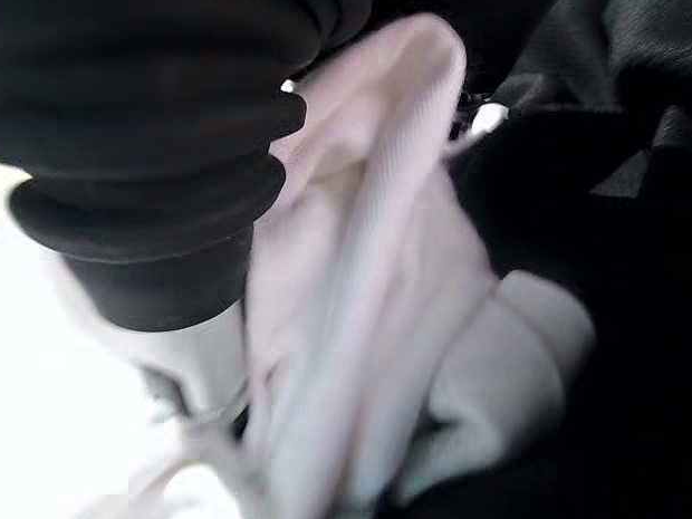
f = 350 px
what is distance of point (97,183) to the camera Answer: 6.3 centimeters
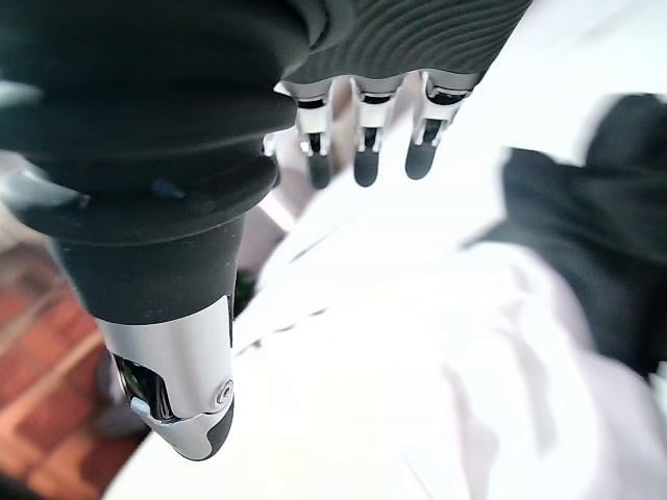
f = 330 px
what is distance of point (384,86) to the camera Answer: 13.1 centimeters
